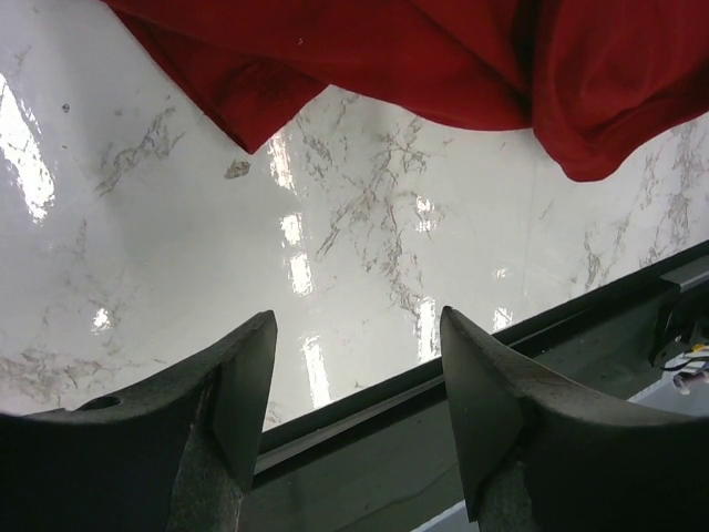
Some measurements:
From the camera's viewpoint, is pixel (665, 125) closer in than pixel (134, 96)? no
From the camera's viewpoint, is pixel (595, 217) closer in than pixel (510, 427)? no
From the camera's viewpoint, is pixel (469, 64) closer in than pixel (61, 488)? no
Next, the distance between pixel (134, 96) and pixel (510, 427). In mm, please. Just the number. 154
